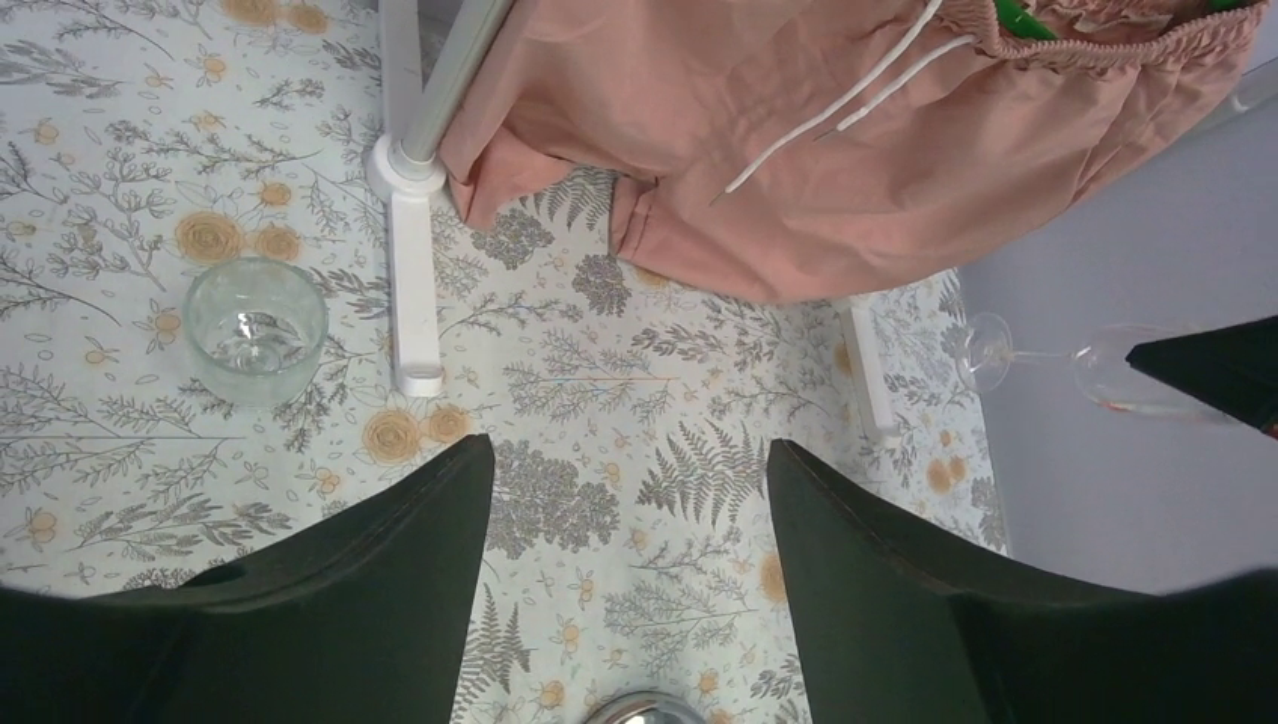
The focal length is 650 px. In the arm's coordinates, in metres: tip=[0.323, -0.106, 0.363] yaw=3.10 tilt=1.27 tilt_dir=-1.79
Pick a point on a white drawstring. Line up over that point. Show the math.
White drawstring: pixel (819, 119)
Spot straight below the gripper: (374, 551)
Offset right in the picture ≈ 0.201 m
Offset up in the picture ≈ 0.269 m
Picture right, in the arm's axes = (cos(yaw), sin(yaw)) = (cos(3.10), sin(3.10)) = (-0.999, 0.042)
Picture up, in the arm's axes = (-sin(yaw), cos(yaw)) = (-0.042, -0.999)
Move = offset right × picture right + offset up × picture up = 0.201 × (-0.999, 0.042) + 0.269 × (-0.042, -0.999) = (-0.212, -0.260) m
Goal = tip + move = (0.323, -0.106) + (-0.212, -0.260) = (0.111, -0.366) m
Length of the move = √((-0.212)² + (-0.260)²) = 0.335 m
Lined up to begin with (within 0.02 m)? 0.335 ≥ 0.02, so no
